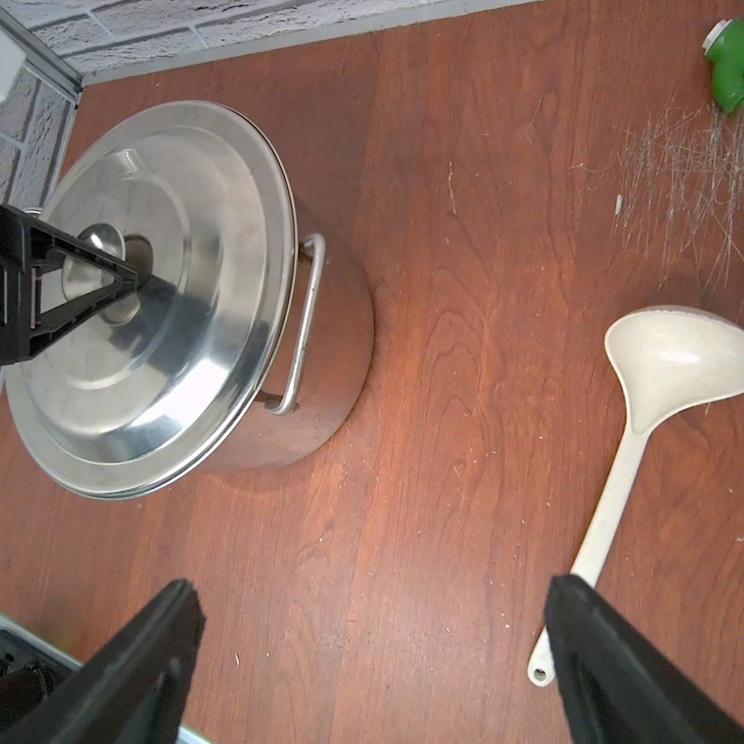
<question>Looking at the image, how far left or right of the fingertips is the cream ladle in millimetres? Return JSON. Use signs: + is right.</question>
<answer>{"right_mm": 204}</answer>
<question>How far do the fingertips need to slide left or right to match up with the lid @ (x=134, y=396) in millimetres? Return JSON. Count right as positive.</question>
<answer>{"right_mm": -154}</answer>
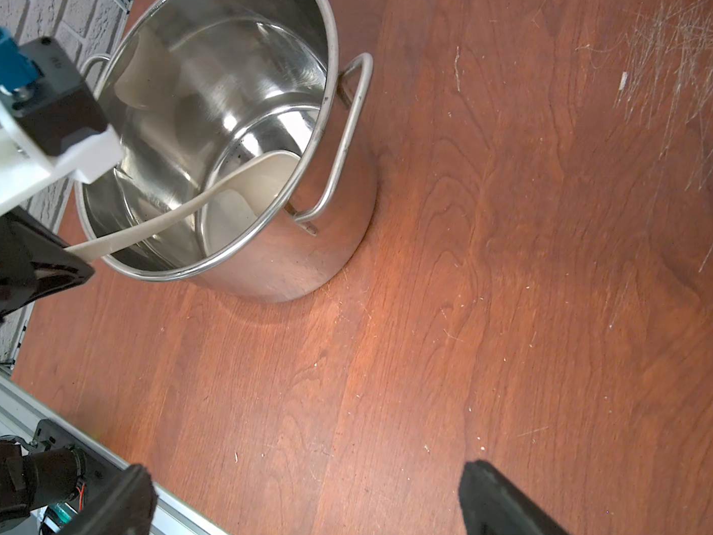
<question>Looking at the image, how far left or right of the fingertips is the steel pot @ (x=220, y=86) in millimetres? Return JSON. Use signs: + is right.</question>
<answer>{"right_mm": -109}</answer>
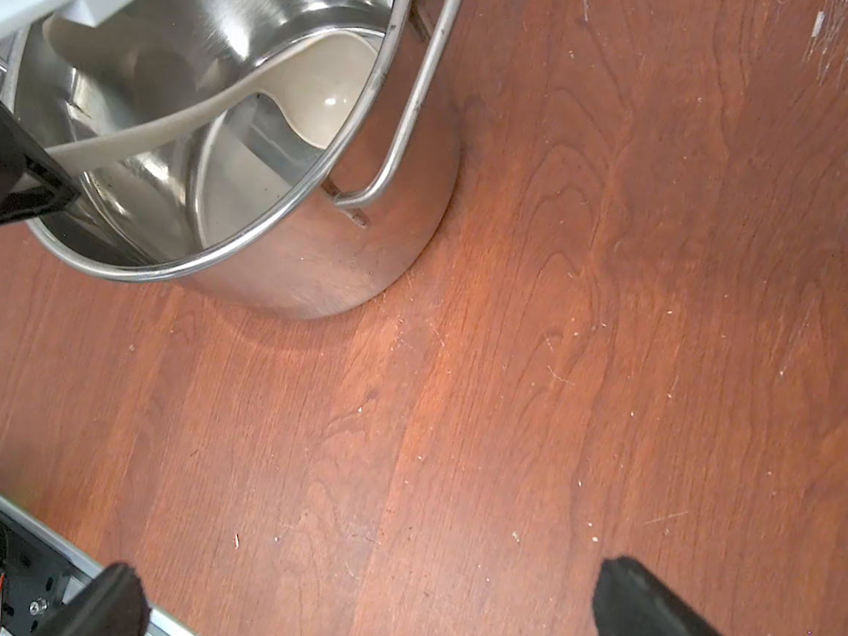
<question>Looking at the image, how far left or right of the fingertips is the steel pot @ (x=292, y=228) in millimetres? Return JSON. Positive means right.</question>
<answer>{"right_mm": -43}</answer>
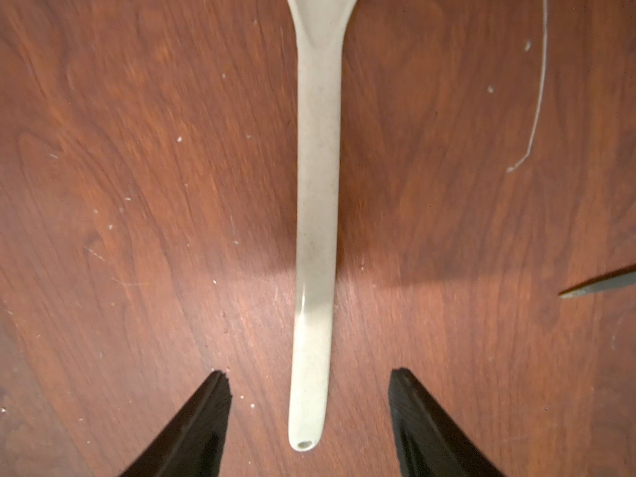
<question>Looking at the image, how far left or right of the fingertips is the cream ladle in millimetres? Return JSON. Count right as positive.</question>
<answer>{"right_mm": 2}</answer>
